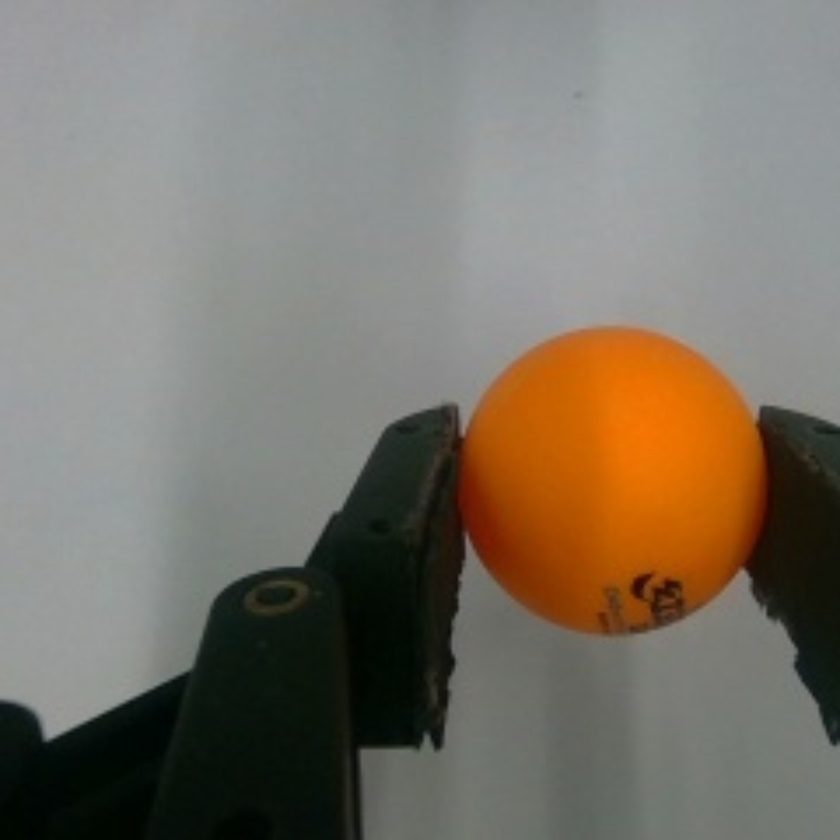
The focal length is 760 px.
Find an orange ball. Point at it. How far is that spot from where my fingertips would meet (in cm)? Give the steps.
Where the fingertips would meet: at (611, 464), depth ≈ 11.2 cm
Orange ball: at (610, 449), depth ≈ 7.5 cm
Ahead = object depth − fingertip depth = 7.5 − 11.2 = -3.7 cm
Right of the fingertips ≈ -0.4 cm
Down from the fingertips ≈ -0.4 cm
Straight-line distance = √(ahead² + right² + down²) = √((-3.7)² + (-0.4)² + (-0.4)²) = 3.7 cm
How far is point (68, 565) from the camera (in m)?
0.179
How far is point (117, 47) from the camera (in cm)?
21.2
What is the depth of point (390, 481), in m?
0.077
